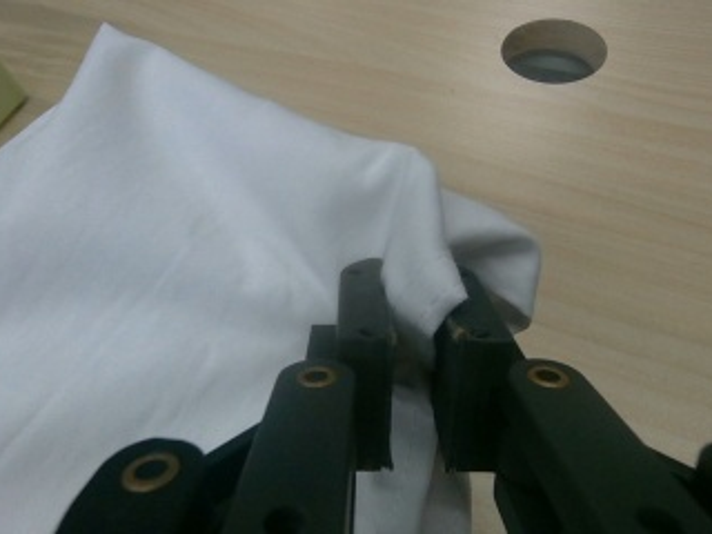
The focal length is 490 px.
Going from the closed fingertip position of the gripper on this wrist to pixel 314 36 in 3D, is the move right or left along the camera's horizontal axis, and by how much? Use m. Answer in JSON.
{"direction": "left", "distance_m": 0.032}

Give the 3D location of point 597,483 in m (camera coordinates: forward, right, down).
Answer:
(0.049, 0.025, 0.022)

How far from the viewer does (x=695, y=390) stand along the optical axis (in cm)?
15.2

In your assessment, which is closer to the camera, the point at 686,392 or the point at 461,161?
the point at 686,392

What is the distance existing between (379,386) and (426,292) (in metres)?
0.019

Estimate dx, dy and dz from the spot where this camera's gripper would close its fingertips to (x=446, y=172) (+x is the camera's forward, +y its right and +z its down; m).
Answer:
(0.097, 0.030, -0.048)

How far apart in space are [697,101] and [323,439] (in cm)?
23.6

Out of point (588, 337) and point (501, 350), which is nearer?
point (501, 350)

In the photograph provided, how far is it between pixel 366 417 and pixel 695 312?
14.3cm

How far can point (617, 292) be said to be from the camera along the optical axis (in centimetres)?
17.2

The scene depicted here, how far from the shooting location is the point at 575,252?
0.597 ft

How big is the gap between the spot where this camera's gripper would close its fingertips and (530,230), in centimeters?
9.9

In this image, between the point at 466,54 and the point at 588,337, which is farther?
the point at 466,54

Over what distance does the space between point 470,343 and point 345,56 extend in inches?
8.82

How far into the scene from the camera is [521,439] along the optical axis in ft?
0.210

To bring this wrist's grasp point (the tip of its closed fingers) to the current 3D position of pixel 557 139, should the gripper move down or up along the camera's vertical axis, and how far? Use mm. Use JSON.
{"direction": "up", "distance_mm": 62}

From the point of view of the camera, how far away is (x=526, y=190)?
0.653 ft

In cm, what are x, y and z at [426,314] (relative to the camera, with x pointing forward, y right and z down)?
(8.5, 1.2, 0.8)

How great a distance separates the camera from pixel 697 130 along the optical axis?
0.202 metres

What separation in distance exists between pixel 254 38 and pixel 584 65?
0.179 metres

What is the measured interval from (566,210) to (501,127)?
5.1cm

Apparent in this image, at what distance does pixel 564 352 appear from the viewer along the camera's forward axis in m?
0.164

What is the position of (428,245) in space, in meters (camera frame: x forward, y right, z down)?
(0.096, 0.014, -0.004)

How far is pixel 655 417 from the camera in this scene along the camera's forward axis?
150 mm

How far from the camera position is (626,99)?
0.710 ft

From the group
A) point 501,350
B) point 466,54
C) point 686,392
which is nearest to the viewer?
point 501,350

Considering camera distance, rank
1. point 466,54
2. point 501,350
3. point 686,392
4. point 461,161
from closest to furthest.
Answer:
1. point 501,350
2. point 686,392
3. point 461,161
4. point 466,54
